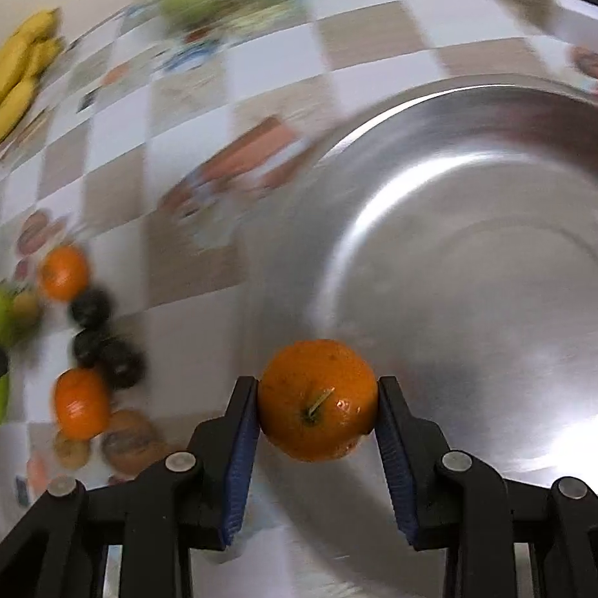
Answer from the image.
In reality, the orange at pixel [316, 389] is 3.4 cm wide.
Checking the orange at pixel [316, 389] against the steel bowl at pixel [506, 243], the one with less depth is the orange.
